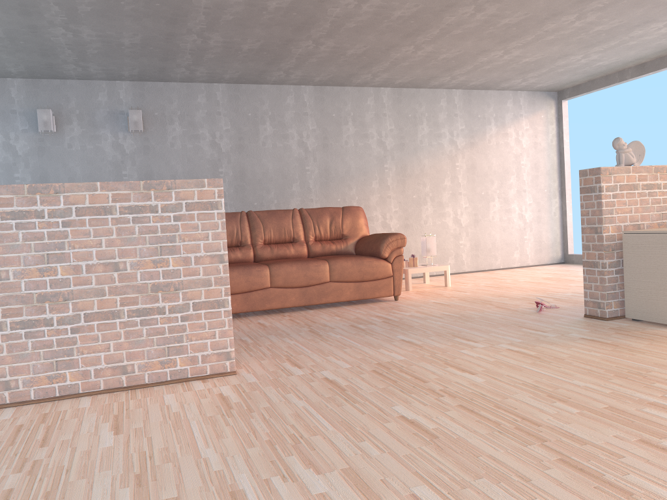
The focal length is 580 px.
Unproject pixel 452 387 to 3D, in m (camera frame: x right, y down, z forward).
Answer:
(0.54, 0.63, 2.64)

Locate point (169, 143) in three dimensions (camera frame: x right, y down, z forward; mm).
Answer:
(-1839, -1195, 6483)

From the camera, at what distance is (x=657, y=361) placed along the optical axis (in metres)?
2.88

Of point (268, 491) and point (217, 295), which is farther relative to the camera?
point (217, 295)

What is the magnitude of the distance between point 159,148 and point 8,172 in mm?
1534

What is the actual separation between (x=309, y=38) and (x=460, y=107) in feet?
10.3

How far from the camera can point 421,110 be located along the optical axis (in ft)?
24.8

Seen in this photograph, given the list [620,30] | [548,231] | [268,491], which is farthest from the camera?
[548,231]

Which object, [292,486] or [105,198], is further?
[105,198]

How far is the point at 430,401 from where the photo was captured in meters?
2.47

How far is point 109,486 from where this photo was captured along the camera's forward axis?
1.82 meters

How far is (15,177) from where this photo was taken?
5972mm

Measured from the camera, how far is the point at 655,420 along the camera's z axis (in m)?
2.10

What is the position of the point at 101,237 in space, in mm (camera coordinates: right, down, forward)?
(-1155, -63, 2874)

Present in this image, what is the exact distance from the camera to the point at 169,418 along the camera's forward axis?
244 cm

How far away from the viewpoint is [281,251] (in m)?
5.75

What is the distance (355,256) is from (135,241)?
2.89 meters

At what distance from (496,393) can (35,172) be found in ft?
17.7

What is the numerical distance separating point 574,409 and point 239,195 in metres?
5.10

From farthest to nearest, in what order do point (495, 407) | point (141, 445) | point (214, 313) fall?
1. point (214, 313)
2. point (495, 407)
3. point (141, 445)

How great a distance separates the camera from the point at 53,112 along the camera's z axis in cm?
608

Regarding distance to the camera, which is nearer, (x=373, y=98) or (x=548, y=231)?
(x=373, y=98)

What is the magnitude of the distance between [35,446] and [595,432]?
206cm
